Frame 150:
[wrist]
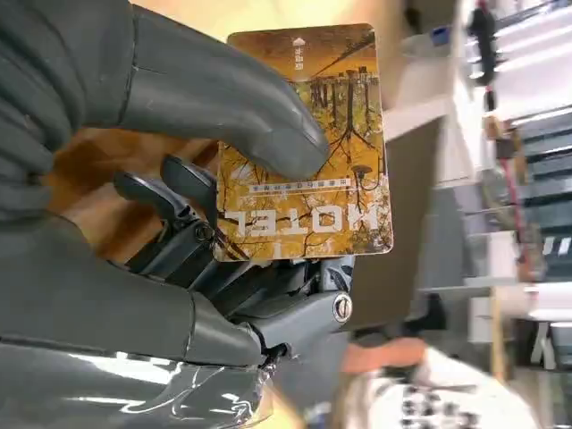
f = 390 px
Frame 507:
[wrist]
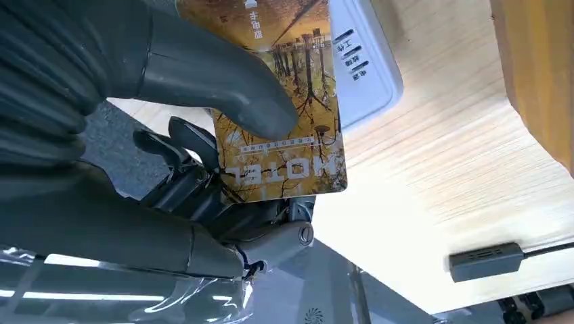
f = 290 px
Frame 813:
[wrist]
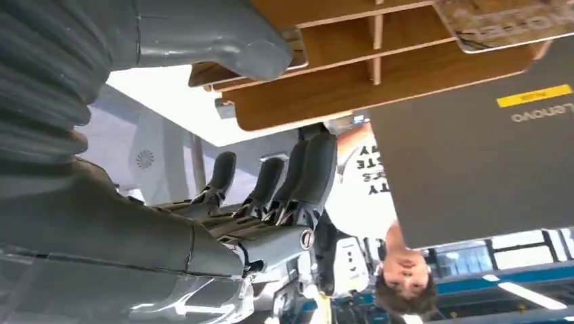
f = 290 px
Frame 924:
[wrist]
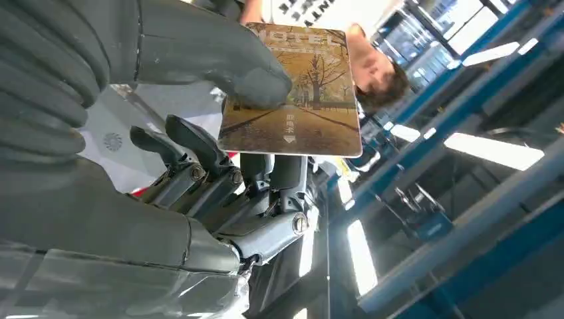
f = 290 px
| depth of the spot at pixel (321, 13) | 1.04 m |
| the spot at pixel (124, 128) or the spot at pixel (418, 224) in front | the spot at pixel (124, 128) |
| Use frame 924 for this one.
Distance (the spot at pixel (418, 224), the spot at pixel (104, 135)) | 2.19 m |
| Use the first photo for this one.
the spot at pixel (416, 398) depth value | 0.95 m |
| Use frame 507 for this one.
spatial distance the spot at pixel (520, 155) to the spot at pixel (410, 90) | 0.13 m |
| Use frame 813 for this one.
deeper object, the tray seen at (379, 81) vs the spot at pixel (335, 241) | the spot at pixel (335, 241) |
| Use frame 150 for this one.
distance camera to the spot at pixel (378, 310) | 0.36 m |
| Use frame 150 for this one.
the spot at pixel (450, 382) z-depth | 0.98 m |
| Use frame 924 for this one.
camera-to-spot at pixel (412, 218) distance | 2.27 m |
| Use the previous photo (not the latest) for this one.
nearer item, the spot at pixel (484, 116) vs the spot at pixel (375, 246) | the spot at pixel (484, 116) |
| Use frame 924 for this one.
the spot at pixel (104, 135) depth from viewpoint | 1.37 m |
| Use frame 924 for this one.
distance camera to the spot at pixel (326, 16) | 1.04 m |
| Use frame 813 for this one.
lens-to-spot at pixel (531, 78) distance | 0.34 m |
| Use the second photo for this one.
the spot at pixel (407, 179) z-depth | 0.26 m |
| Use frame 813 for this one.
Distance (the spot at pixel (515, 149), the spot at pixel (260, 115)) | 0.29 m |
